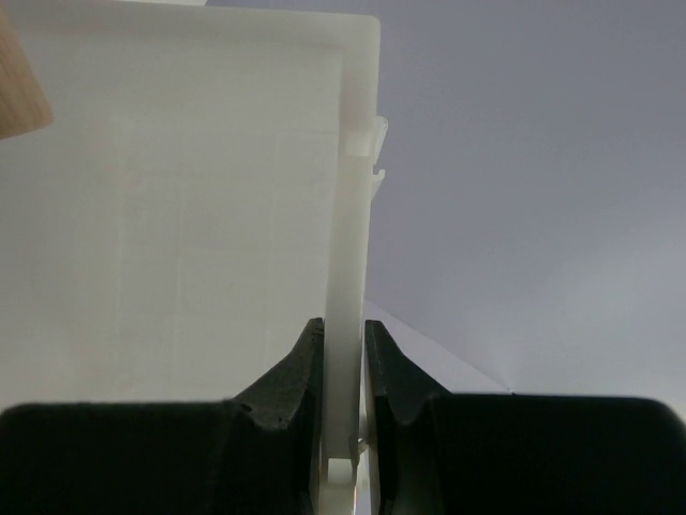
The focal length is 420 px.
[request] Is the spot at column 329, row 415 in excess of 5 cm from the lens? Return a boolean.
[reply] True
[request] Report the point-to-point distance between the spot at column 643, row 138 and the spot at column 580, row 147.
[reply] 6.9 cm
[request] How far back from the lens is the spot at column 202, row 149?
[reply] 19.3 cm
